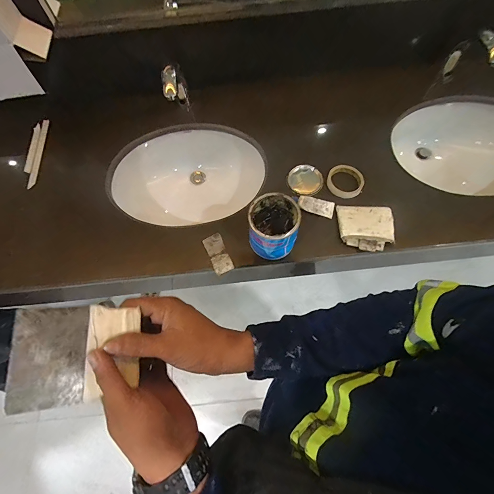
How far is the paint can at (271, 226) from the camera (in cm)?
64.5
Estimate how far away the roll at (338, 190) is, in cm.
75.0
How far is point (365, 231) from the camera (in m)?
0.686
